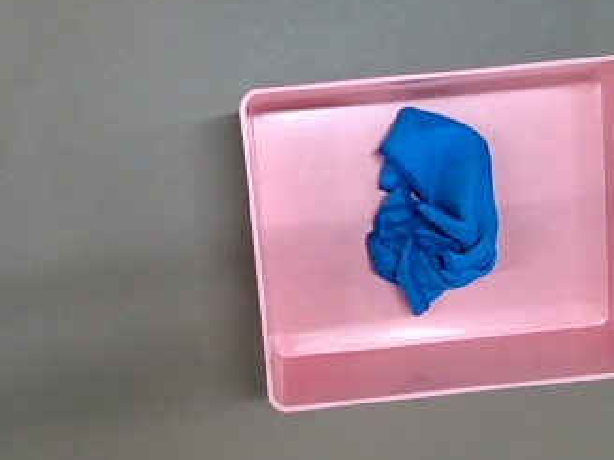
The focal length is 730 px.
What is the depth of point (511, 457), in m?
0.66
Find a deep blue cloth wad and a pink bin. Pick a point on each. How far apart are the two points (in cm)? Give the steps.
Deep blue cloth wad: at (434, 240), depth ≈ 58.9 cm
Pink bin: at (584, 296), depth ≈ 64.0 cm
Gap in the image plane ≈ 15.6 cm
Depth gap = 64.0 - 58.9 = 5.1 cm
Distance = √(gap in the image plane² + depth gap²) = √(15.6² + 5.1²) = 16.4 cm
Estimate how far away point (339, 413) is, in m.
0.66
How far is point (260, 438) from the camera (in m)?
0.66
